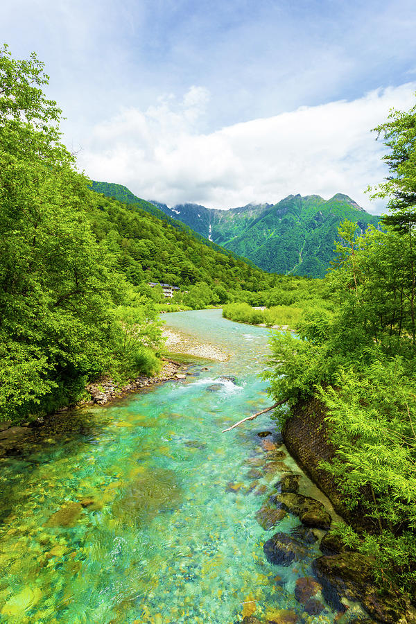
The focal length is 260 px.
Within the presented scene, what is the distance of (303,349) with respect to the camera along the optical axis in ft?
32.9

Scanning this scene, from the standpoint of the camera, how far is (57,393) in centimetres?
1184

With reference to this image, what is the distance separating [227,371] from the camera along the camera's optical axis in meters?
19.5

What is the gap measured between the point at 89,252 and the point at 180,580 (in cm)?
1015

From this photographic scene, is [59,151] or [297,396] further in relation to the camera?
[59,151]

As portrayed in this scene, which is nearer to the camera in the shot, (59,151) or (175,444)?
(175,444)

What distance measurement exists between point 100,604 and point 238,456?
5606 millimetres

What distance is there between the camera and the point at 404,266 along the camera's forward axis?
7680 millimetres

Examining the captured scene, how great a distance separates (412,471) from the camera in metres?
4.11

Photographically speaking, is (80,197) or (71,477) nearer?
(71,477)

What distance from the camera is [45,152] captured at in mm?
12852

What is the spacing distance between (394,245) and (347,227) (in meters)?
2.69

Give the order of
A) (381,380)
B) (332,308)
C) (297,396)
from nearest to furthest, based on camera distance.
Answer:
(381,380)
(297,396)
(332,308)

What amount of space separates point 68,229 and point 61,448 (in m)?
7.99

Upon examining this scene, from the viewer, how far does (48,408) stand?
1155 cm

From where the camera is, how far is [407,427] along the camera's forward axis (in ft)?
15.9

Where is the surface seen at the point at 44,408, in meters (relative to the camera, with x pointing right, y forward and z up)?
(-7.27, 11.38, -4.29)

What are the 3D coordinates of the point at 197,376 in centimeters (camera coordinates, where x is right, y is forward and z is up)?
(-73, 1855, -464)

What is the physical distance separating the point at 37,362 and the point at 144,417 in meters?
5.94

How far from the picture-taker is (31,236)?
850 cm

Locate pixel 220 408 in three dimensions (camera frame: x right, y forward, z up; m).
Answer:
(0.67, 13.37, -5.04)

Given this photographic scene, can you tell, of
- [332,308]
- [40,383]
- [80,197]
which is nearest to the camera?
[40,383]

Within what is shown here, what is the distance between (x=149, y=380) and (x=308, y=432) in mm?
10979
